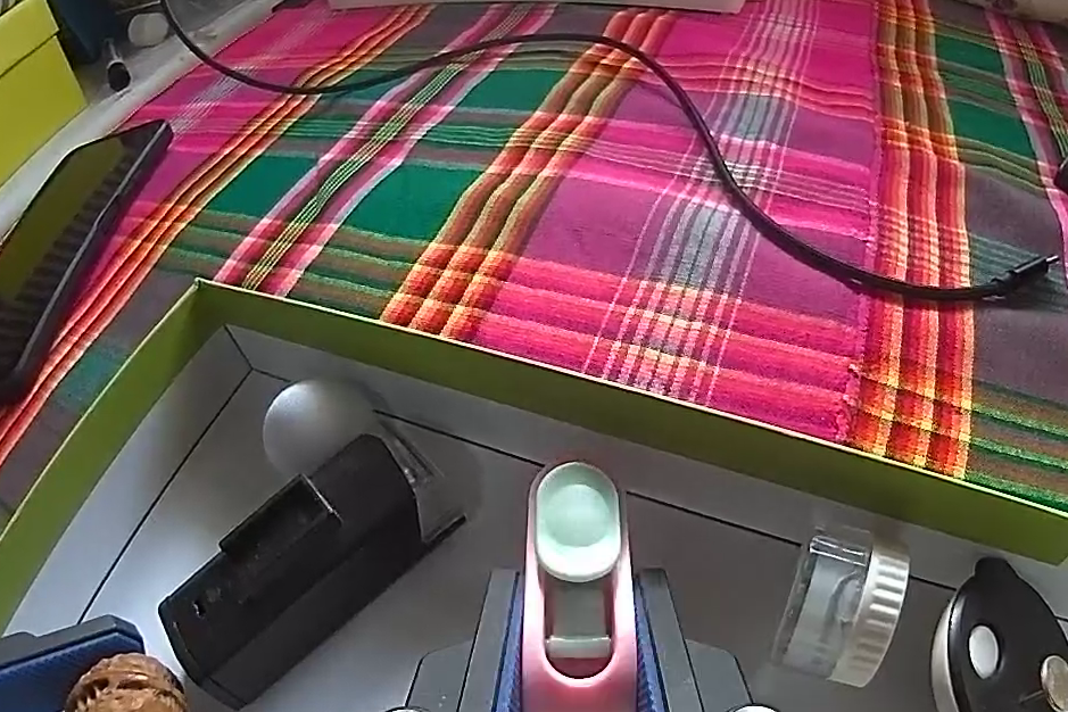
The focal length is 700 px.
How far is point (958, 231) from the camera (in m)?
0.19
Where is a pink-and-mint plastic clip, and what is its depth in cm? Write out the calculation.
Position in the image: (577, 553)
Opposite edges: (523, 602), (635, 602)
Size in pixels = 635 − 523 = 112 px
True size ≈ 1.8 cm
Distance from the camera = focal length × true size ÷ size in pixels = 700 × 1.8 ÷ 112 = 11.2 cm
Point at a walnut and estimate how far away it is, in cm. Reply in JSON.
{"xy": [129, 702], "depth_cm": 10.3}
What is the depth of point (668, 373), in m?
0.17
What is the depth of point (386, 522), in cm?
12.8
